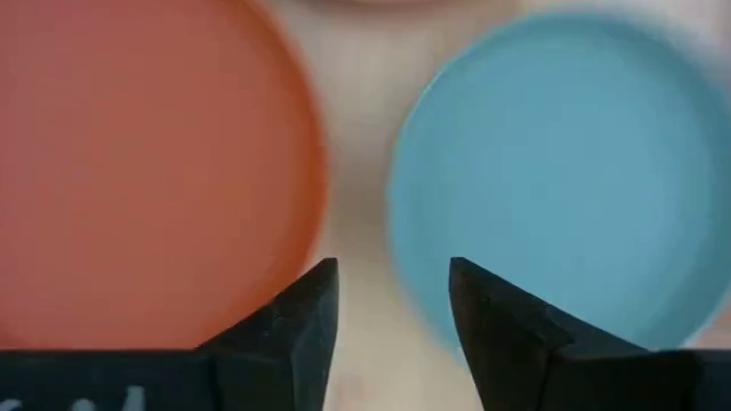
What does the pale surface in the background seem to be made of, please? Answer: It looks like it may be light-coloured wood, though the blur makes it hard to be sure.
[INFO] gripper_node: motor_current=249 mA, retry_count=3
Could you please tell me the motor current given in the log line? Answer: The motor current in the log line is 249 mA.
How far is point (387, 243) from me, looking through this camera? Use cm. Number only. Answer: 19.6
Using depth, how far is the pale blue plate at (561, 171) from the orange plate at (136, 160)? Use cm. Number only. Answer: 21.9
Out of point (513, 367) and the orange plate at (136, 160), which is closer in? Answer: point (513, 367)
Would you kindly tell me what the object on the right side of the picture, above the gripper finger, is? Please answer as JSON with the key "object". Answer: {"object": "plate"}
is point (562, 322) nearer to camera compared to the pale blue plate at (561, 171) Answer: Yes
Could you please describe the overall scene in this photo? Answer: The photo looks down on a pale surface with an orange plate on the left and a light blue plate on the right. The edge of another rounded object shows at the top, and two dark gripper fingers reach in from the bottom. The picture is somewhat blurry.
